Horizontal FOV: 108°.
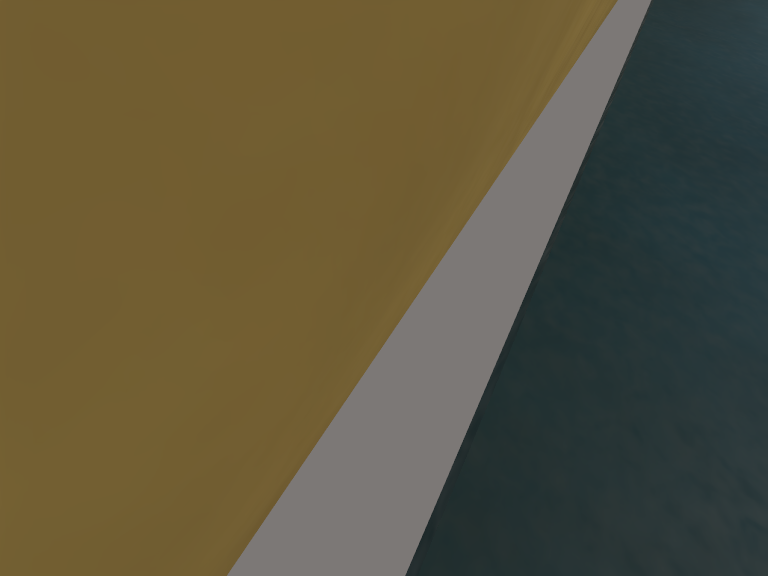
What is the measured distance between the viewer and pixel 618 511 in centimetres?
41.1

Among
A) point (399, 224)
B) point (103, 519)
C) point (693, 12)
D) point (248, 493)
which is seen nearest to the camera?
point (103, 519)

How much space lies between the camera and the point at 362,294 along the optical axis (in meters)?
0.21

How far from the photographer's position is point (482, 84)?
0.631 ft

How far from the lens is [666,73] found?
1273 millimetres

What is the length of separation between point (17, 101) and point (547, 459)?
1.898ft

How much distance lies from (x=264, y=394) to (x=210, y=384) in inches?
2.04

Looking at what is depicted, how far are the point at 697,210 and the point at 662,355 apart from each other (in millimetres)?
540

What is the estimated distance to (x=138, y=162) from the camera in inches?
1.83

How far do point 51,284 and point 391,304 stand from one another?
0.31 meters

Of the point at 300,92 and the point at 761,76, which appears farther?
the point at 761,76

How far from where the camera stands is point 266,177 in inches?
2.82

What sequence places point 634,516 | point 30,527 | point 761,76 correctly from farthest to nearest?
point 761,76 → point 634,516 → point 30,527

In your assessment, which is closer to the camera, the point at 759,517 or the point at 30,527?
the point at 30,527

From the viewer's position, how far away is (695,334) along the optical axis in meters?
0.58

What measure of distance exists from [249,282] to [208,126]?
0.150 feet

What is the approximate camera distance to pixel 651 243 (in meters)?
0.70

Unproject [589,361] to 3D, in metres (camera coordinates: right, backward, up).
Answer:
(0.385, -0.527, -0.138)

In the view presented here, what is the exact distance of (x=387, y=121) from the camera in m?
0.11

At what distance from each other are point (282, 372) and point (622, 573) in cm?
55.1

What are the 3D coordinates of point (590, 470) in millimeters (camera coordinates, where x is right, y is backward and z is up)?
(319, -435, -282)

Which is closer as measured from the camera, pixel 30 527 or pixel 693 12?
pixel 30 527

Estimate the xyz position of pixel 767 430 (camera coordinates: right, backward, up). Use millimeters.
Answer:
(670, -491, -249)
